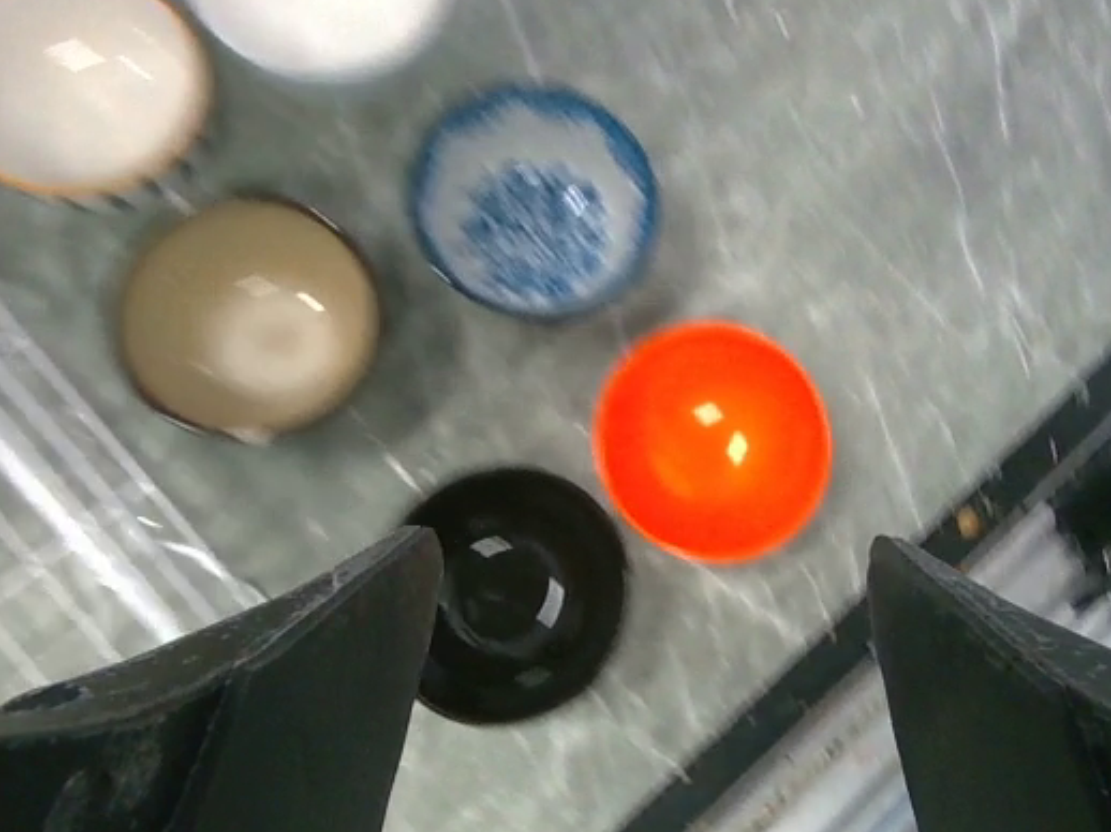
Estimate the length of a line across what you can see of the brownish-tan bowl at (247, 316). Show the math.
True span ≈ 10.8 cm
Opposite edges: (135, 383), (362, 257)
Span in the image = √((362 - 135)² + (383 - 257)²) = 260 px
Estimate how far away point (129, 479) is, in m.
0.40
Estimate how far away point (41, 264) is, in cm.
40.7
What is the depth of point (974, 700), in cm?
10.3
